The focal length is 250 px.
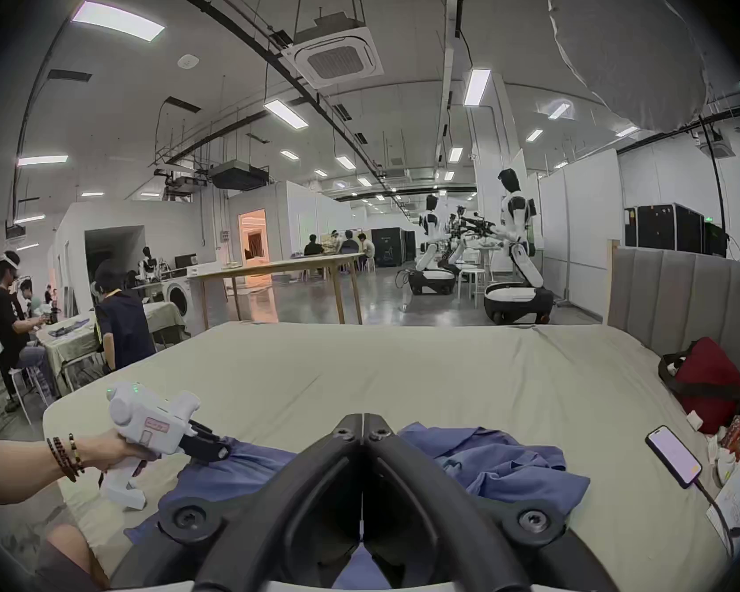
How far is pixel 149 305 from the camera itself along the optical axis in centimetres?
166.6

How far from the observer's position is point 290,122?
12.775 ft

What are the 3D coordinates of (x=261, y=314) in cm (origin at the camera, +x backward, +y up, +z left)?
(-367.2, -27.3, 170.0)

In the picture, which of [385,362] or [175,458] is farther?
[385,362]

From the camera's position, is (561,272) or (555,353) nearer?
(555,353)

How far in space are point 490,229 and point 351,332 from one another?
1713 millimetres

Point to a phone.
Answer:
(673, 456)

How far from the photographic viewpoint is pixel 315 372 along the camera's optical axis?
681 millimetres

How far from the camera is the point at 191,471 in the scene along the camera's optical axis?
0.891ft

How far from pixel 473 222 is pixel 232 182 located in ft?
22.039

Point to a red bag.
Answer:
(706, 380)

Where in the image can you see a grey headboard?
[675,284]

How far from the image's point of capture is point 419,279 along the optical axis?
146.79 inches

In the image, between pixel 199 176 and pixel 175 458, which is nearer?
pixel 175 458

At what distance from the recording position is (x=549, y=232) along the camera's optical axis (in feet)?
9.739

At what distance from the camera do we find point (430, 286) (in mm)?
3688

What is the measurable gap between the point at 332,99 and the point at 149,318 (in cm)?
704.9

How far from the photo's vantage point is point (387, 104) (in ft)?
19.287

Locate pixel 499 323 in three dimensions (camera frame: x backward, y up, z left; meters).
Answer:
(-2.235, -0.252, -1.267)

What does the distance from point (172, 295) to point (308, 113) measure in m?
6.445
